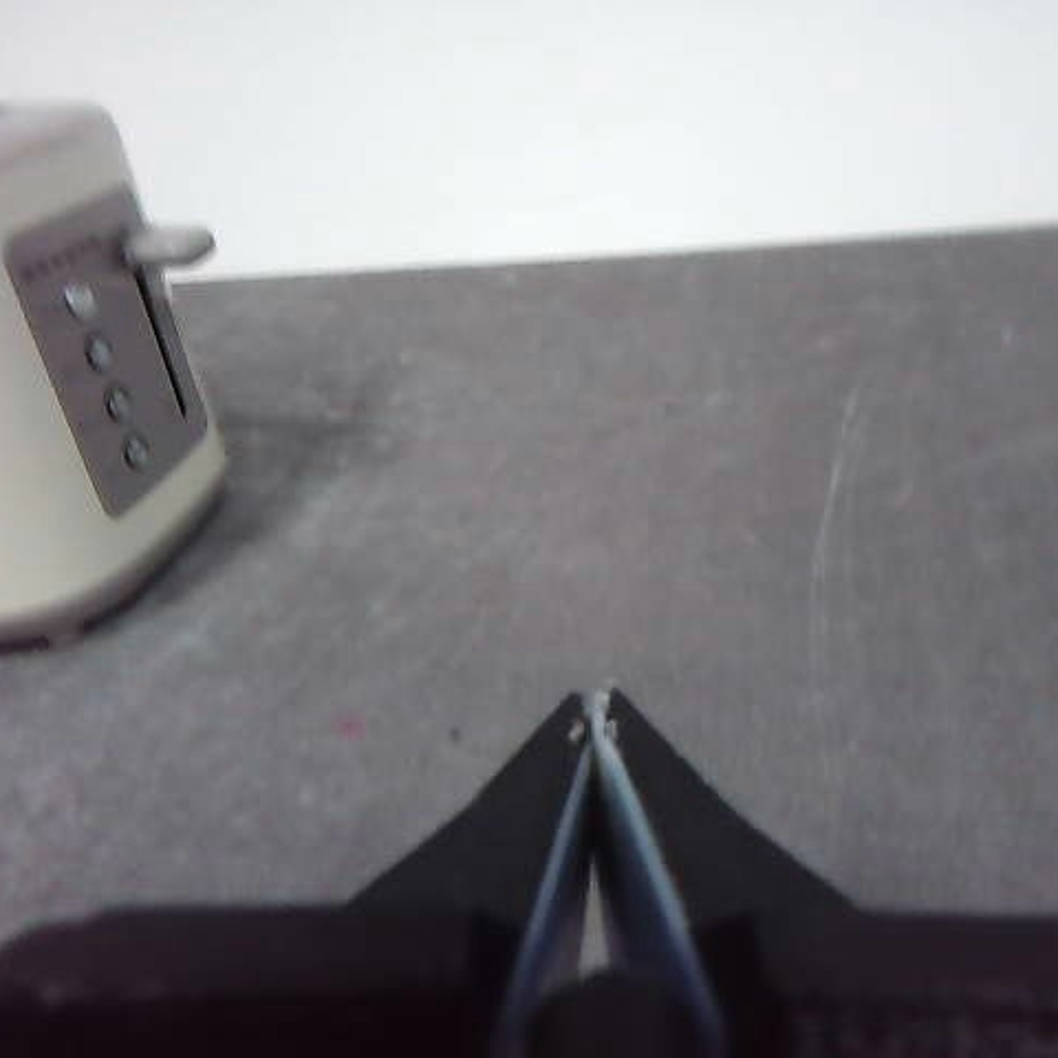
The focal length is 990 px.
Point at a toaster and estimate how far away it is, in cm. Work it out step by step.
Position in the image: (51, 457)
Endpoints: (48, 106), (48, 638)
Span in the image = 638 - 106 = 532 px
True span ≈ 19.5 cm
Distance = focal length × true span / span in the image = 990 × 19.5 / 532 = 36.3 cm
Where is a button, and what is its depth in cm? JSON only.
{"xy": [100, 353], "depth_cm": 36.8}
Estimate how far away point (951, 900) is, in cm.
25.3
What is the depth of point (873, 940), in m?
0.056
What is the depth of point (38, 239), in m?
0.339
